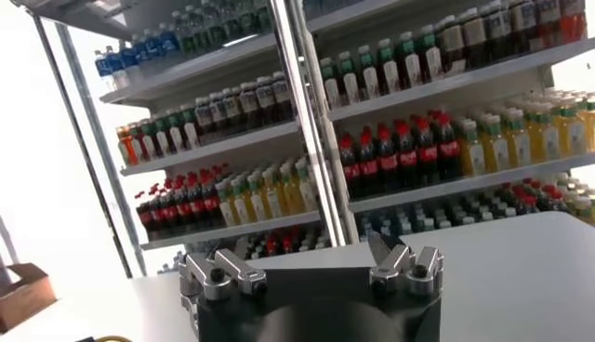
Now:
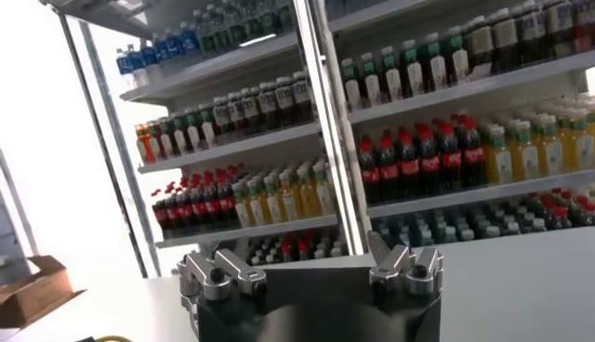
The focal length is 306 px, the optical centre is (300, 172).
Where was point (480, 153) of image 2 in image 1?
[454, 147]
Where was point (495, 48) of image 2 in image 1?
[466, 46]
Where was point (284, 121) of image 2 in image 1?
[265, 120]
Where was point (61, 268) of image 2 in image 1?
[43, 275]
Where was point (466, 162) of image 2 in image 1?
[441, 155]
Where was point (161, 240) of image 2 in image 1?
[146, 241]
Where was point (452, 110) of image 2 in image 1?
[428, 106]
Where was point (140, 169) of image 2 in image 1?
[123, 171]
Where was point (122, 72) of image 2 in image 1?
[101, 74]
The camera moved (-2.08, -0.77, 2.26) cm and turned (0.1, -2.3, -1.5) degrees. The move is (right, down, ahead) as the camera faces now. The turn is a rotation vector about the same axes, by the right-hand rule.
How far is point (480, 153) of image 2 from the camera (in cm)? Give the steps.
Match in image 1: (454, 147)
Lens distortion: small
Corrected for the turn = (454, 147) rotated by (-0.1, 2.3, 1.5) degrees = (470, 151)
Parallax in x = 470 − 480 = -10 px
Pixels from centre = 470 − 300 = 170 px
Depth = (focal length × move right − pixels from centre × move ahead) / parallax = (306 × (-2.08) − 170 × 2.26) / (-10) = (-636.48 − 384.2) / (-10) = -1020.68 / (-10) = 102.1 cm
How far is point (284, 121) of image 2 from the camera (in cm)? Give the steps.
Match in image 1: (265, 120)
Lens distortion: small
Corrected for the turn = (265, 120) rotated by (-0.1, 2.3, 1.5) degrees = (279, 120)
Parallax in x = 279 − 284 = -5 px, too small to triangulate
Depth by eye ≈ 124.3 cm
